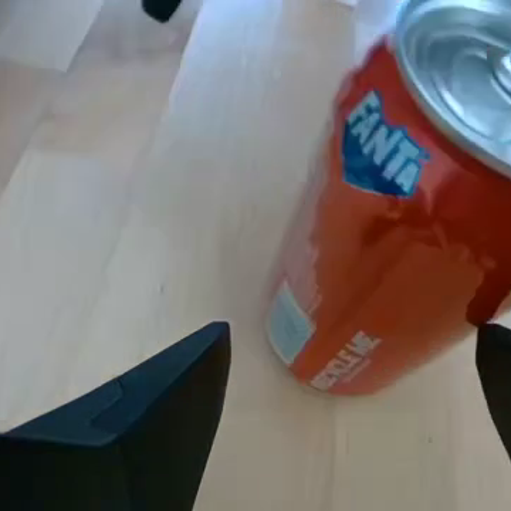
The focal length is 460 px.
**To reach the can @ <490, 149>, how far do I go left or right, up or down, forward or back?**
2.0 centimeters to the right / 4.7 centimeters up / 1.9 centimeters back

